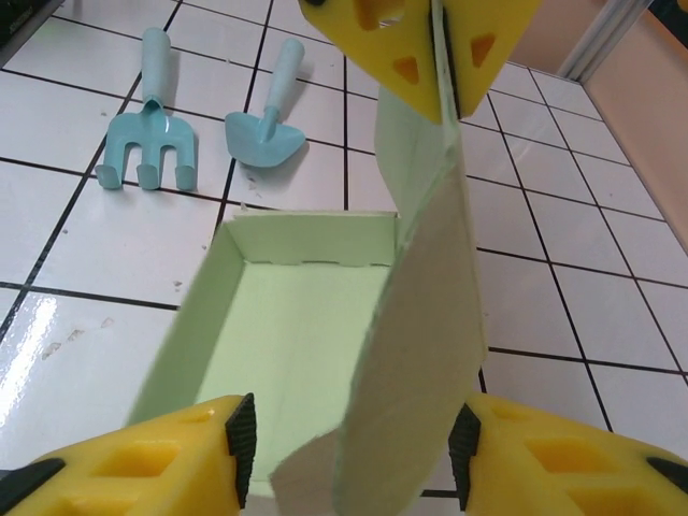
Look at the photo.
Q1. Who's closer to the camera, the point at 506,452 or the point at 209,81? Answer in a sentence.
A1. Of the point at 506,452 and the point at 209,81, the lower depth value goes to the point at 506,452.

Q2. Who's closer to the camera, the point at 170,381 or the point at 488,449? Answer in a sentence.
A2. Of the point at 170,381 and the point at 488,449, the lower depth value goes to the point at 488,449.

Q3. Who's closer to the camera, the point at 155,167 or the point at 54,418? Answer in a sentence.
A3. Of the point at 155,167 and the point at 54,418, the lower depth value goes to the point at 54,418.

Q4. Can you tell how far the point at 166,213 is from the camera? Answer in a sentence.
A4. The point at 166,213 has a depth from the camera of 310 millimeters.

